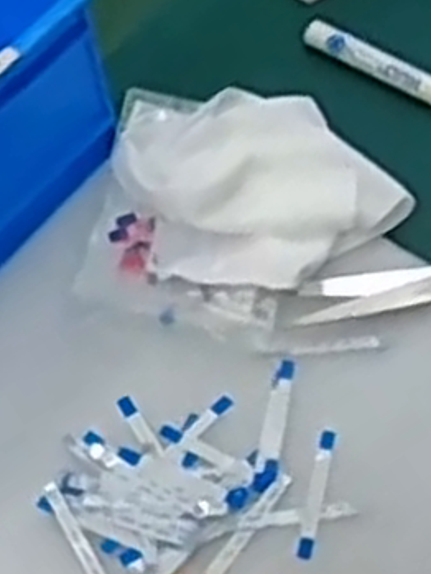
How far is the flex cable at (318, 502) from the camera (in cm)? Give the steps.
Edges: (332, 430), (300, 559)
Physical size ≈ 4.7 cm
Apparent size = √((332 - 300)² + (559 - 430)²) = 133 px
Focal length ≈ 1280 px
Distance = focal length · physical size / apparent size = 1280 · 4.7 / 133 = 45.2 cm
